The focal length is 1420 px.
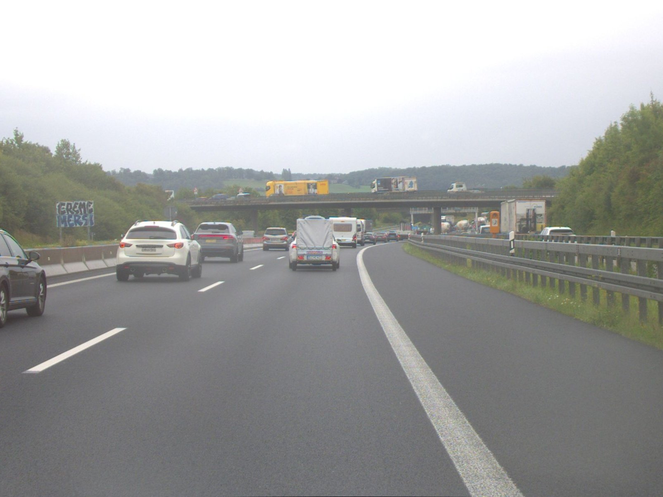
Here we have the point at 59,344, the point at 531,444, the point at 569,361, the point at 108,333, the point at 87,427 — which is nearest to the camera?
the point at 531,444

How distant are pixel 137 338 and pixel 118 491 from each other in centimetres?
1055

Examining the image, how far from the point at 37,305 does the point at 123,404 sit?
1060 centimetres

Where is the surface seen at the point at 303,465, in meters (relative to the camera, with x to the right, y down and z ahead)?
(-0.18, 1.38, 9.14)

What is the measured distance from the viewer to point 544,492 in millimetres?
8158

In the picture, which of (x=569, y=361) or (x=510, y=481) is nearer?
(x=510, y=481)

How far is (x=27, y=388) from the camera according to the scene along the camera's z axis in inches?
514

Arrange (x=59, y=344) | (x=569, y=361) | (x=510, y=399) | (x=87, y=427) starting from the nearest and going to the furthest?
1. (x=87, y=427)
2. (x=510, y=399)
3. (x=569, y=361)
4. (x=59, y=344)

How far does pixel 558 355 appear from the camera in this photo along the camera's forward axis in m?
16.6

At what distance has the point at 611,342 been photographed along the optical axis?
61.0 feet

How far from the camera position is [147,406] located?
11784 mm

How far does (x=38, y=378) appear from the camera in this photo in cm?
1388

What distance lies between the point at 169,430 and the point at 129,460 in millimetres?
1262

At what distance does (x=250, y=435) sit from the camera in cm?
1032

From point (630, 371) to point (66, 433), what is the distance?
22.5 feet

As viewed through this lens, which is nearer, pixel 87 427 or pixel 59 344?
pixel 87 427

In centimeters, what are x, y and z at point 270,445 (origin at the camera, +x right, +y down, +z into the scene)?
(-42, 136, 992)

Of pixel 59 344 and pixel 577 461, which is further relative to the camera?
pixel 59 344

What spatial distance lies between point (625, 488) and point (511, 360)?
7.61 meters

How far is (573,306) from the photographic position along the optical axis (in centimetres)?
2583

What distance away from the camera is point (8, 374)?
46.5 feet

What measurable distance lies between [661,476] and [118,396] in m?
5.51

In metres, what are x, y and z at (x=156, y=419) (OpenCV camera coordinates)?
(-1.37, 1.33, 11.13)
